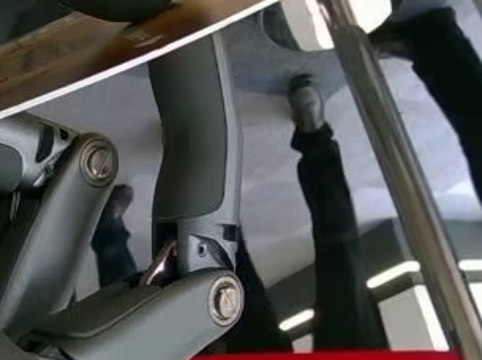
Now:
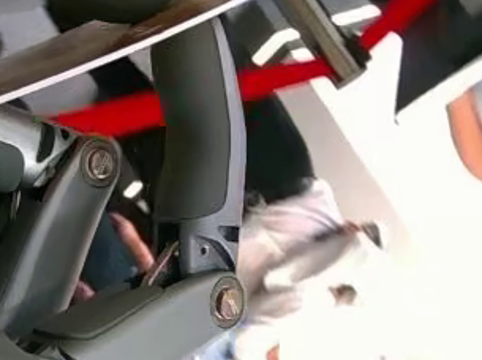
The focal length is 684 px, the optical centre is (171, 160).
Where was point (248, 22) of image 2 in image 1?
[374, 245]
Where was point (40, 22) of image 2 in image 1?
hidden
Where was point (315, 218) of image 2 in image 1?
out of view
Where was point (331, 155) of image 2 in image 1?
out of view
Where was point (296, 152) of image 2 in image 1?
out of view
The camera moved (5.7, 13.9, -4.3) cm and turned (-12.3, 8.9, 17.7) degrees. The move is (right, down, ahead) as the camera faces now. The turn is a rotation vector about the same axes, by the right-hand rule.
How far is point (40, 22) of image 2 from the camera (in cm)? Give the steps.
Same point in image 1: hidden, so can't triangulate
Estimated depth ≈ 244.1 cm
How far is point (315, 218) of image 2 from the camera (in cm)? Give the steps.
Same point in image 1: out of view, so can't triangulate
Estimated depth ≈ 173.6 cm
